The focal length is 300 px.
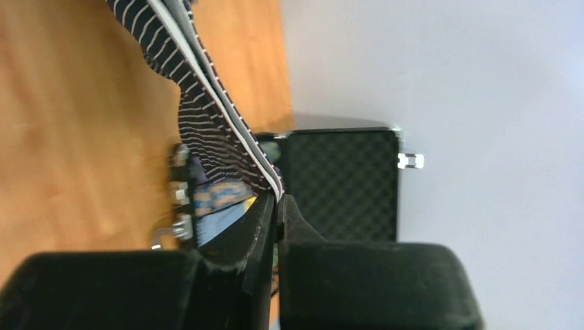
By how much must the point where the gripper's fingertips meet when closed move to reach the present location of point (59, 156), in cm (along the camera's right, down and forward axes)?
(-21.0, -2.4, 12.6)

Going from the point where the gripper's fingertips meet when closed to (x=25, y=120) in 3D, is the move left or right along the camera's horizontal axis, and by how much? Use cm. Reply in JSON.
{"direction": "left", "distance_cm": 22.2}

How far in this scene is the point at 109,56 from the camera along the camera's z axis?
1.011 ft

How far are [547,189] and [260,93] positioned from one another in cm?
47.3

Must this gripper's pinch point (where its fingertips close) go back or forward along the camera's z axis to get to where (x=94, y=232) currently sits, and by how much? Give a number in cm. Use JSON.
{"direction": "forward", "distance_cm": 15.5}

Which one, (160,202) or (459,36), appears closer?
(160,202)

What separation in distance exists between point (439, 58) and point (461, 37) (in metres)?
0.04

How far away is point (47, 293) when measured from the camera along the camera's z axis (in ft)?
0.10

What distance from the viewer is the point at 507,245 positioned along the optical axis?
484 mm

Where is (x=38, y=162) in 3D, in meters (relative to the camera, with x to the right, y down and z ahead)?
(-0.224, -0.001, 0.262)

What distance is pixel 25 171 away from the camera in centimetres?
25.4

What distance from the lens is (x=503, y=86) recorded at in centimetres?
42.0

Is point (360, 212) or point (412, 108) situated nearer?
point (412, 108)

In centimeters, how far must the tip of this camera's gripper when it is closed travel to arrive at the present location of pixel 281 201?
1.8

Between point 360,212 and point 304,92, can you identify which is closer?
point 360,212

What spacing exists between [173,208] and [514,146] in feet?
1.63

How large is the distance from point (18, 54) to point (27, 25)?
27 mm

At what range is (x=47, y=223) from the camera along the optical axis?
270 mm

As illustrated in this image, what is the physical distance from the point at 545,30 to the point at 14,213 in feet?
2.04

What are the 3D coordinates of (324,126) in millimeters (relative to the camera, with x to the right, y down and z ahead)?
(71, -75, 599)

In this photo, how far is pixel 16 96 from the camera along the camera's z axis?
24.7 centimetres

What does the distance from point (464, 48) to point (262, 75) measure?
323 millimetres

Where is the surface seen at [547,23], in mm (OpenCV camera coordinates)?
(333, -180, 377)

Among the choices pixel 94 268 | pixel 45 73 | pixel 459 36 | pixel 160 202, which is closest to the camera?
pixel 94 268

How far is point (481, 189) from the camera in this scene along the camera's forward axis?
47.7cm

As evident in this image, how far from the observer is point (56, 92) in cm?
27.0

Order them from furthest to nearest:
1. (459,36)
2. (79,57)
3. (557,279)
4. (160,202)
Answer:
(557,279) > (459,36) > (160,202) > (79,57)
